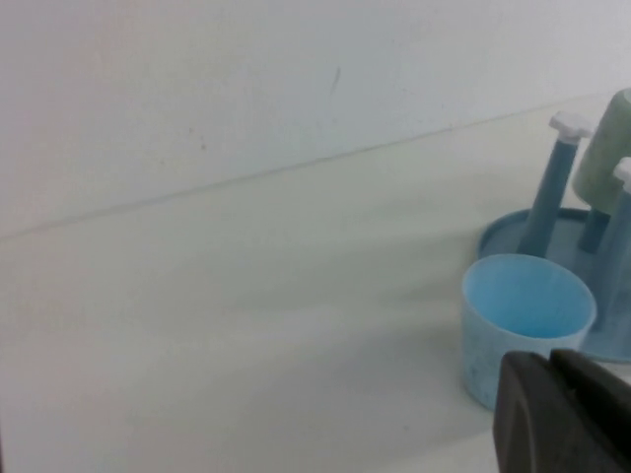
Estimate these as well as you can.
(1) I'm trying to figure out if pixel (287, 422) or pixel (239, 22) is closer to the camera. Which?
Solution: Pixel (287, 422)
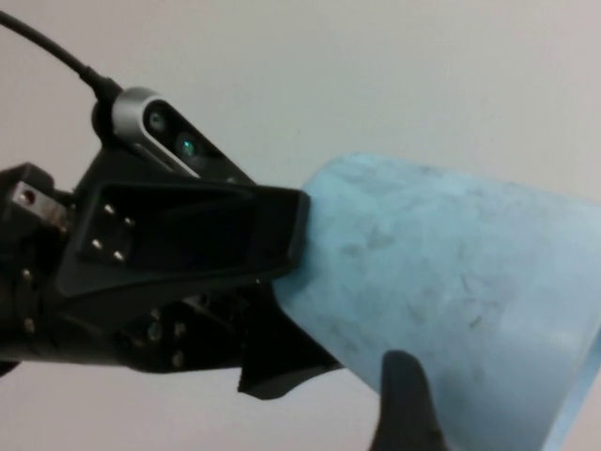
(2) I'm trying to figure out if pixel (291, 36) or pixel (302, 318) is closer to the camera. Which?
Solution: Pixel (302, 318)
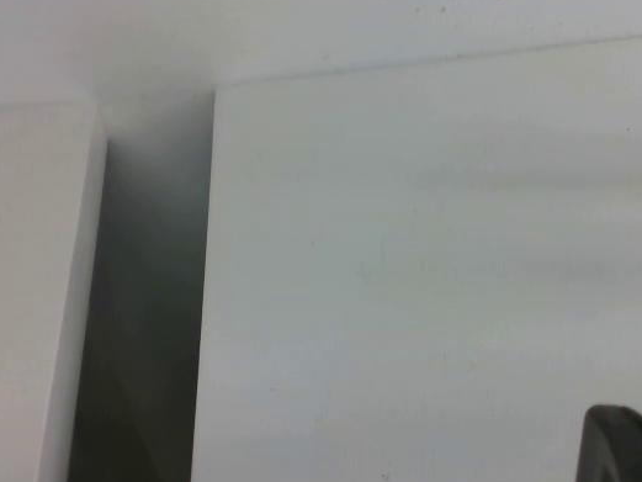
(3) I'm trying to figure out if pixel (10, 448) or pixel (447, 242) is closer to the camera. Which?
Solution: Pixel (10, 448)
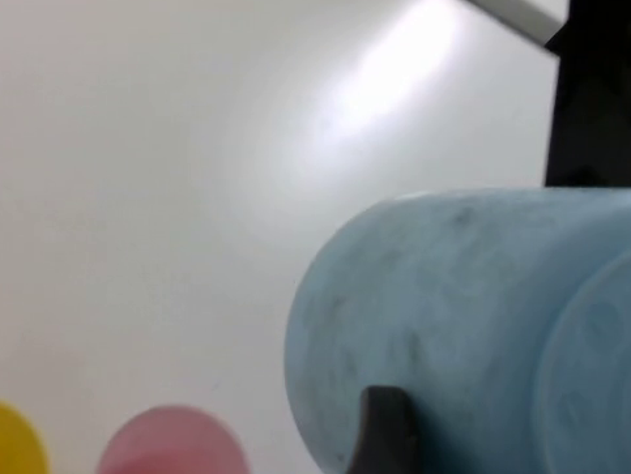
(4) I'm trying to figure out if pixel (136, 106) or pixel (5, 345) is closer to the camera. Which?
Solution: Pixel (5, 345)
